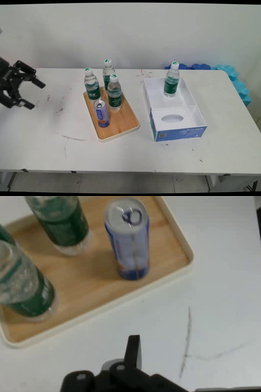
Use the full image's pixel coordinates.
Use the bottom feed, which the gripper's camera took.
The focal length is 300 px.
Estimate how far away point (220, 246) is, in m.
0.498
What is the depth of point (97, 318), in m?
0.453
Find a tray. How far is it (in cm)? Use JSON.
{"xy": [166, 266], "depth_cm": 48.5}
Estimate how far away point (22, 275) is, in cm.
33.9
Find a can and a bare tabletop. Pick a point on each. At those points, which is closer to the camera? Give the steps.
Can: at (128, 237), depth ≈ 35.2 cm
Bare tabletop: at (221, 286), depth ≈ 47.5 cm
Comparison: 35.2 < 47.5
Closer to the camera: can
